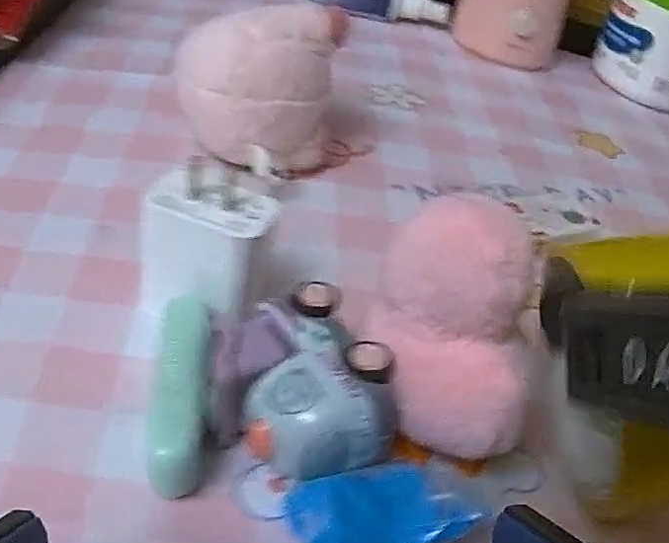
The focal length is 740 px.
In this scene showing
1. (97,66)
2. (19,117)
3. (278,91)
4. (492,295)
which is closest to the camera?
(492,295)

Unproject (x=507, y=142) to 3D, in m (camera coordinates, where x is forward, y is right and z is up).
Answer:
(0.459, 0.110, 0.083)

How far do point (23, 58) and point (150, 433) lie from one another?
0.336 meters

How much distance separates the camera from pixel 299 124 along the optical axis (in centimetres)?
35.2

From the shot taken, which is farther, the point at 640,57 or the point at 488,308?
the point at 640,57

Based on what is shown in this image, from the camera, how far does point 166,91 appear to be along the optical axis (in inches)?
16.97

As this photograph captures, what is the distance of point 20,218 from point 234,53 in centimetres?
12.4

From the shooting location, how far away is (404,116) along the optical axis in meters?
0.459

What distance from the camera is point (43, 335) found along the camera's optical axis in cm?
26.2

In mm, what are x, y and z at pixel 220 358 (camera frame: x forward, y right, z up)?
(227, -35, -27)

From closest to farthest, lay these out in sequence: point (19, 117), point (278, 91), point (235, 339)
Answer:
point (235, 339), point (278, 91), point (19, 117)

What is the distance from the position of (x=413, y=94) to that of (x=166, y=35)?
17.9cm

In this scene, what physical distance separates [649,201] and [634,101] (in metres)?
0.176

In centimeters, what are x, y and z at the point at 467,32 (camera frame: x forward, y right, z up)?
(57.5, 11.0, 19.6)

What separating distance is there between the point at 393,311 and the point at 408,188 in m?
0.173

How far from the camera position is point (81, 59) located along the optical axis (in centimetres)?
45.4

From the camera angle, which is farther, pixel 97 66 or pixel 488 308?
pixel 97 66

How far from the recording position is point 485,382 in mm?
213

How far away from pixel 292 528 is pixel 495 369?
0.076m

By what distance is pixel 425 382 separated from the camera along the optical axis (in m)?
0.219

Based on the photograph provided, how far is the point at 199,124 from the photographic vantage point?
35.3cm

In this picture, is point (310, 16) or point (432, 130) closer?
point (310, 16)

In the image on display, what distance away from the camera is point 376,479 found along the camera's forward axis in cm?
20.3
